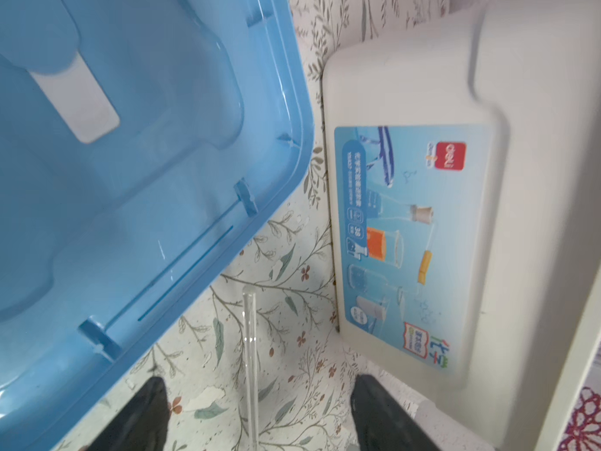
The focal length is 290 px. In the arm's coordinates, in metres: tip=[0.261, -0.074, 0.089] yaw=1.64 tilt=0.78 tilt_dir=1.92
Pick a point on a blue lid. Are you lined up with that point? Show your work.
Blue lid: pixel (94, 120)
Where the gripper would land, going straight down: (151, 298)
Error right in the picture ≈ -0.015 m
Error up in the picture ≈ 0.081 m
Picture right, in the arm's axes = (cos(yaw), sin(yaw)) = (cos(1.64), sin(1.64)) = (-0.069, 0.998)
Picture up, in the arm's axes = (-sin(yaw), cos(yaw)) = (-0.998, -0.069)
Move = error right × picture right + error up × picture up = -0.015 × (-0.069, 0.998) + 0.081 × (-0.998, -0.069) = (-0.080, -0.021) m
Target = tip + move = (0.261, -0.074) + (-0.080, -0.021) = (0.181, -0.095) m
Length of the move = √((-0.080)² + (-0.021)²) = 0.083 m
Lined up (within 0.02 m)? 0.083 ≥ 0.02, so no
